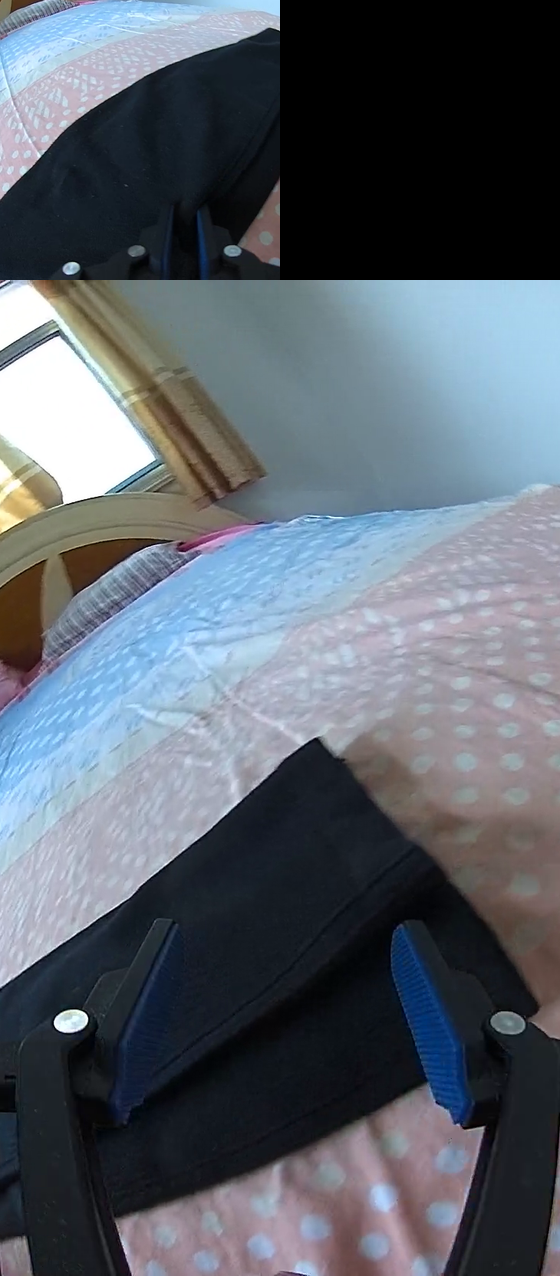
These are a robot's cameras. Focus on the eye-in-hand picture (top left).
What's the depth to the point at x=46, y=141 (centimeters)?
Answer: 21.3 centimeters
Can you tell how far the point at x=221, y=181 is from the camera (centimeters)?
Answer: 13.0 centimeters
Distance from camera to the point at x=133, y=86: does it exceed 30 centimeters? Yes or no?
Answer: No
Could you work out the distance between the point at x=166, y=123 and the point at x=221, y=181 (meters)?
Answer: 0.066 meters
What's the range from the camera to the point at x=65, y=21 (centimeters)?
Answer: 75.5 centimeters
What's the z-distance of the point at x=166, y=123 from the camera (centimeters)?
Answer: 17.1 centimeters
